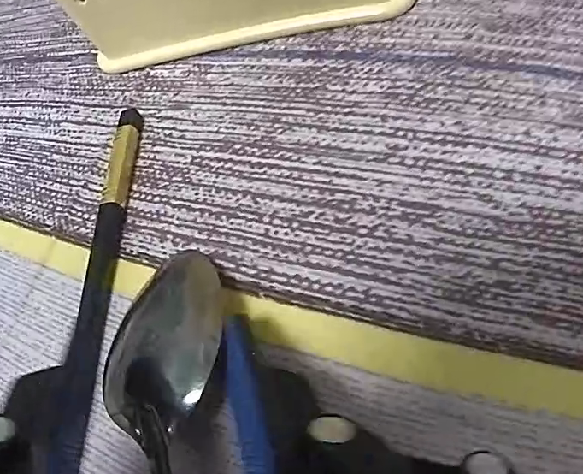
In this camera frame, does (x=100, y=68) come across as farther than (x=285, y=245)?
Yes

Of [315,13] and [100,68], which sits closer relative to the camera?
[315,13]

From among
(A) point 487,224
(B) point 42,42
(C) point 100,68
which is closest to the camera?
(A) point 487,224

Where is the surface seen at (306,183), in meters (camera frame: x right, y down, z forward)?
(0.004, -0.015, 0.149)

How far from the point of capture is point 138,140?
175 mm

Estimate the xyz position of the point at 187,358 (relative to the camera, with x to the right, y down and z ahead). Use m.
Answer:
(-0.023, 0.029, 0.120)

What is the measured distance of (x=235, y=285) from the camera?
14.0 centimetres

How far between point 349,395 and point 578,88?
0.108m

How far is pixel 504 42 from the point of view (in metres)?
0.152

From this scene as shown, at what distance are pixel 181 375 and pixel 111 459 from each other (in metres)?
0.034

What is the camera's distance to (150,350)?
0.396ft

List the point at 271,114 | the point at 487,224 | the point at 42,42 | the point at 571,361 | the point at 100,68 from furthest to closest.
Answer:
the point at 42,42 → the point at 100,68 → the point at 271,114 → the point at 487,224 → the point at 571,361

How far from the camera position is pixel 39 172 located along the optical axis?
0.610 feet

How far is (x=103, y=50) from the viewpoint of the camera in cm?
19.5

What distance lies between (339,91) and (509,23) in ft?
0.212

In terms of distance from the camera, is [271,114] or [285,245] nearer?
[285,245]

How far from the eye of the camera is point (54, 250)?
0.540 ft

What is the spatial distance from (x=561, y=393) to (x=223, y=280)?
9.2 centimetres

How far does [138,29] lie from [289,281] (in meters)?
0.117

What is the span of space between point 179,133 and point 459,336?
11.2cm

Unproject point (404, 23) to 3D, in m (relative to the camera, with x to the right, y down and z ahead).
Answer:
(0.042, -0.071, 0.168)

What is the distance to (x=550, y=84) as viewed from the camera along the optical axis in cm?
14.0

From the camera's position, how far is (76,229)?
0.165 metres
